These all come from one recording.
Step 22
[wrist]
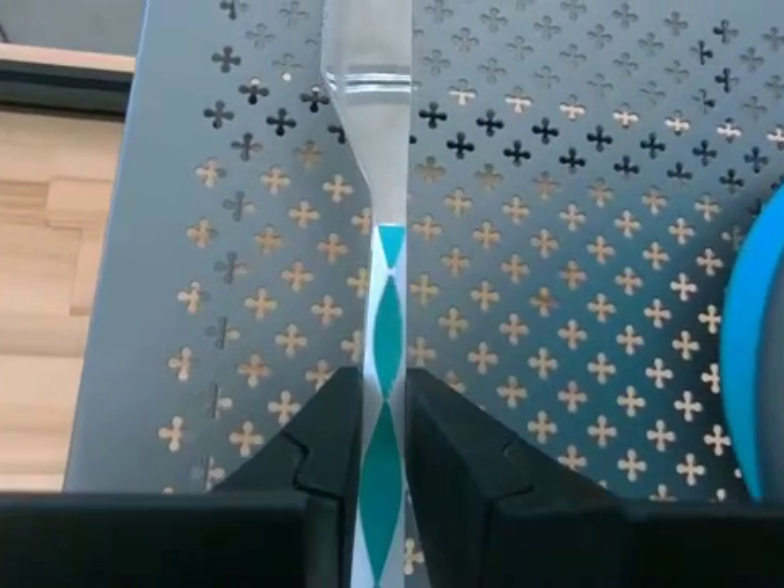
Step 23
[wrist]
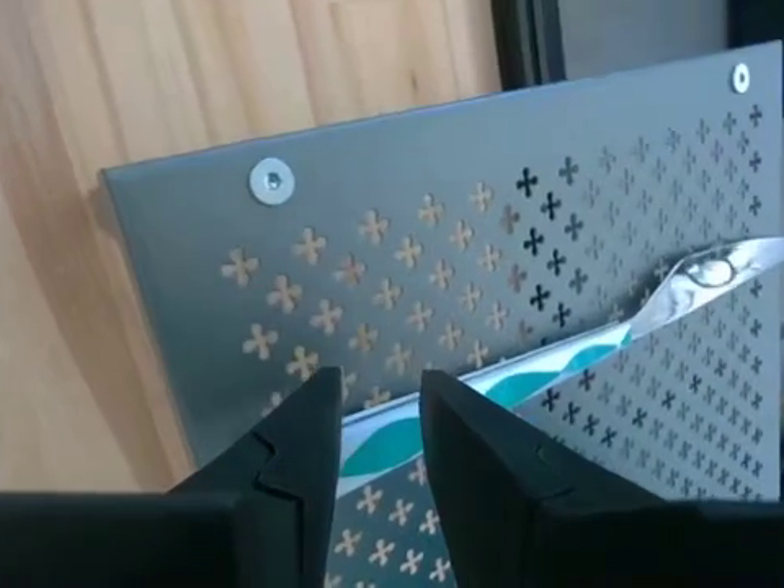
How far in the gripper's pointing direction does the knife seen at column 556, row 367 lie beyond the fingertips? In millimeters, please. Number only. 31
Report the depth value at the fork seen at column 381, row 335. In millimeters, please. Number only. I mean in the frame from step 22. 108
